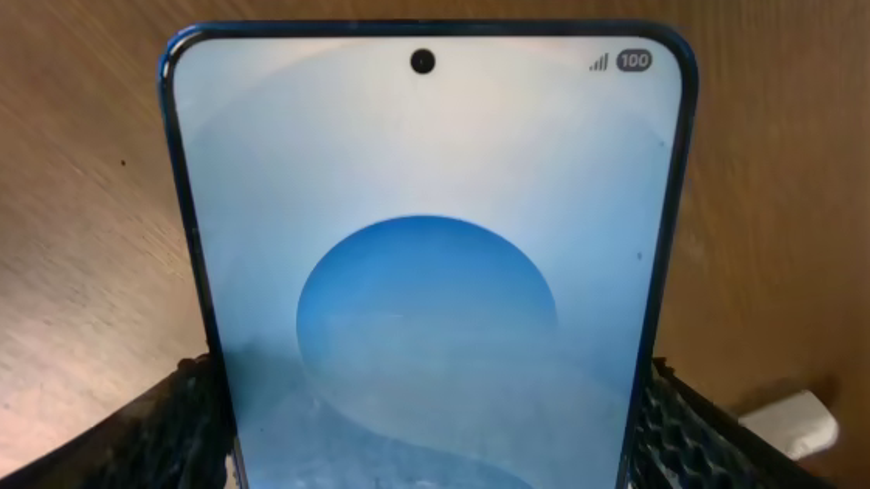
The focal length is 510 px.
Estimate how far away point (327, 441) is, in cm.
9.2
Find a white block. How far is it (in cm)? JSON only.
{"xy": [791, 426], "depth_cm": 40.7}
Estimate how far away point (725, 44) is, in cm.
23.2
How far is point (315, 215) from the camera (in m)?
0.08
